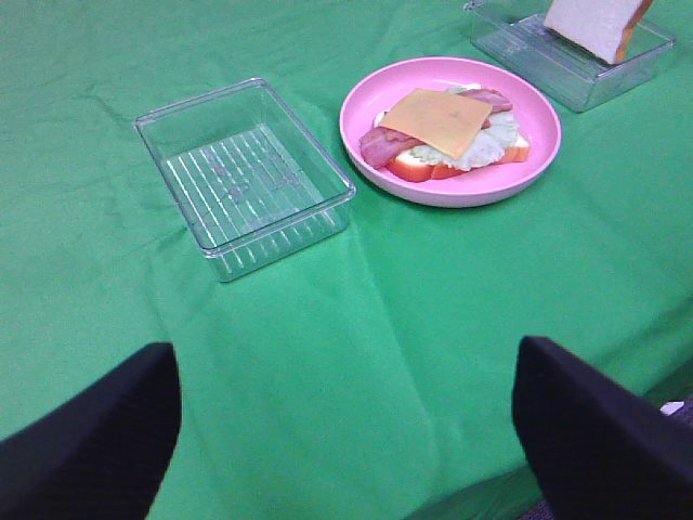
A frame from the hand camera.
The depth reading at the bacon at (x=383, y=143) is 20.0 inches.
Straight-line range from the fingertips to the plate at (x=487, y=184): 16.1 inches.
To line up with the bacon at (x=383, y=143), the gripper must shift right.
